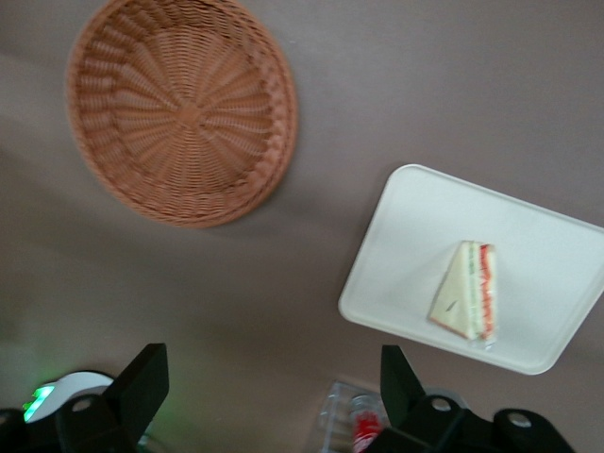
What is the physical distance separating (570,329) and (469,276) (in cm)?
23.1

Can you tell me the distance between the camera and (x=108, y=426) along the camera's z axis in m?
0.093

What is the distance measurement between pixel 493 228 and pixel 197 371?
0.545 metres

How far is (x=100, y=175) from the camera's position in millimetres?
486

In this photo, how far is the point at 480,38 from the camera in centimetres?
46.5

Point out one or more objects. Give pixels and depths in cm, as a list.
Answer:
- tray (416, 235): 55.1 cm

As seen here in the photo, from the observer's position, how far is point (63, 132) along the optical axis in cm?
52.4

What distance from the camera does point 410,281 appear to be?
57.6cm

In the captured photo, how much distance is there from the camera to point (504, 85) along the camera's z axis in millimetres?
482

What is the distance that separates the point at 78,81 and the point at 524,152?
595mm

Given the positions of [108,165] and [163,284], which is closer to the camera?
[108,165]

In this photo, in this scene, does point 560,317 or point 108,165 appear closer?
point 108,165

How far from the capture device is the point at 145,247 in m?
0.576

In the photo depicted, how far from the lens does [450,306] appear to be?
1.768ft

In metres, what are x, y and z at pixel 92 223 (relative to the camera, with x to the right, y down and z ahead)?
(-0.330, -0.013, 0.567)

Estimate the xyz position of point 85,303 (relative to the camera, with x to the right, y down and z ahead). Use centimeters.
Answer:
(-37.0, 12.1, 61.3)

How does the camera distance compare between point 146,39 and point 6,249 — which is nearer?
point 146,39

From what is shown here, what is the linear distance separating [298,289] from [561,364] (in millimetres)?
464
